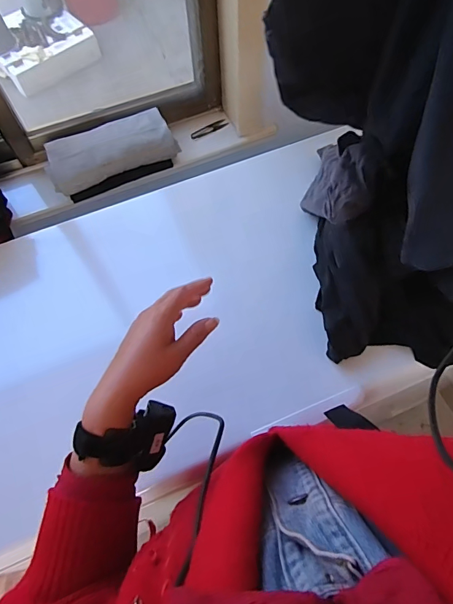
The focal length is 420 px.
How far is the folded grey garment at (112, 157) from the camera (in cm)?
93.0
